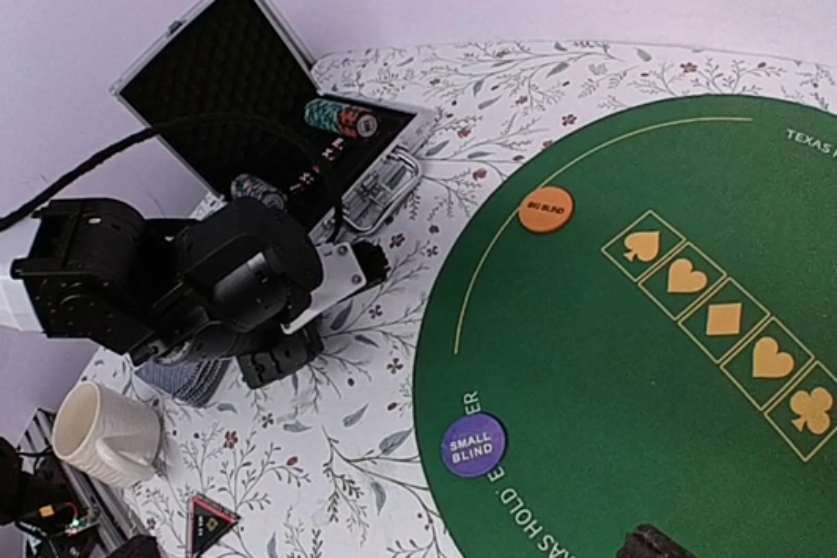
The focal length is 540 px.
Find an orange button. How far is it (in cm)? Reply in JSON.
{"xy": [548, 206], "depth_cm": 44.6}
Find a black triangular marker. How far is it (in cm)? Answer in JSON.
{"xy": [213, 521], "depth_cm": 43.4}
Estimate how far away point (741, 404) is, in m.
0.285
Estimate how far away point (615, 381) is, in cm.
33.9
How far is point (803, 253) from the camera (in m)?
0.309
